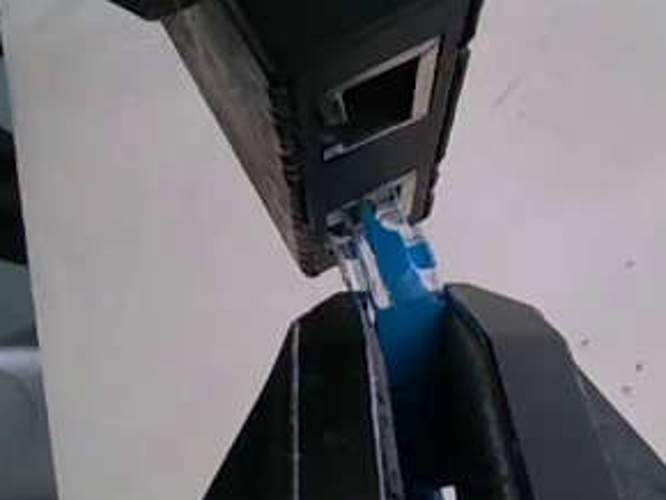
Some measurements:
Find the distance between the spot at x=428, y=129 and the camera. Answer in cm. Number only. 9.5
I need to know if the spot at x=81, y=402 is closer than 50 cm to the camera. Answer yes or no. Yes
The spot at x=67, y=111 or the spot at x=347, y=303: which one is farther away from the camera? spot at x=67, y=111
checking depth order, the spot at x=586, y=388 or the spot at x=58, y=393 nearer the camera? spot at x=586, y=388
Work out how far the spot at x=428, y=129 is from the spot at x=586, y=388. Answer in cm. Number only. 3.3
Depth of the spot at x=86, y=301 from the viewer (cm)? Number only. 25.2
